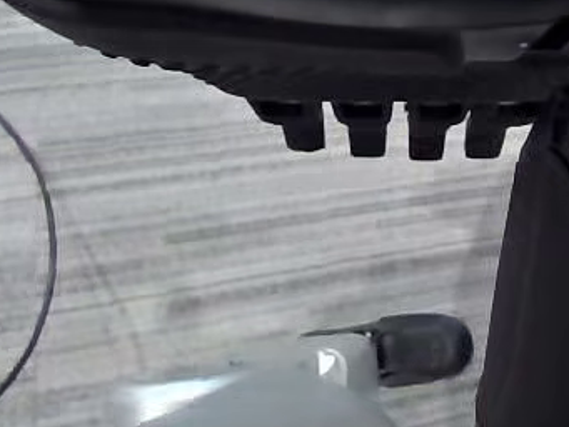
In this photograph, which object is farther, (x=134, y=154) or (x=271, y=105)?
(x=134, y=154)

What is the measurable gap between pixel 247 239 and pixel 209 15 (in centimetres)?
53.4

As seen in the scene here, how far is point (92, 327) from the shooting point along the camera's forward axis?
592mm

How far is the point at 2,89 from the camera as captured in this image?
0.642m

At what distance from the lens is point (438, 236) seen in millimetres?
567

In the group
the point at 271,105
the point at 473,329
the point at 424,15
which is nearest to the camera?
the point at 424,15

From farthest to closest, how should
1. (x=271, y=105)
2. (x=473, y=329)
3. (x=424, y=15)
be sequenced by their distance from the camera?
(x=473, y=329) → (x=271, y=105) → (x=424, y=15)

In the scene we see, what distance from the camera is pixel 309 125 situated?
0.397ft

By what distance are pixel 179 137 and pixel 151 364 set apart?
0.250 meters

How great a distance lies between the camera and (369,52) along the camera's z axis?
5.9 cm

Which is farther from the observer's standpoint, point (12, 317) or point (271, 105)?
point (12, 317)

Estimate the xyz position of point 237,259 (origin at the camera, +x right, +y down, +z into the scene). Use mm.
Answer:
(-49, 52, 587)

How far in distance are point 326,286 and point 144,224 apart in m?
0.212

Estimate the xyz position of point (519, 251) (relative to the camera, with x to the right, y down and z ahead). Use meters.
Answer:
(0.031, 0.005, 0.062)

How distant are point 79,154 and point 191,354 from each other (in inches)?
10.09

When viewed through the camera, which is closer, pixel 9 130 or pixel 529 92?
pixel 529 92

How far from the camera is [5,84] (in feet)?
2.106

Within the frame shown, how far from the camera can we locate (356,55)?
0.061 metres

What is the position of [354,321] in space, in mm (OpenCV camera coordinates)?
(79, 122, 562)

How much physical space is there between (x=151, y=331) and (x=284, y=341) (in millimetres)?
140

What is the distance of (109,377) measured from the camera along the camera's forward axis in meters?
0.582

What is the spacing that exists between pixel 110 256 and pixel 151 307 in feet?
0.236

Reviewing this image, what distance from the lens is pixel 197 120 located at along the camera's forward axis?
2.023 ft
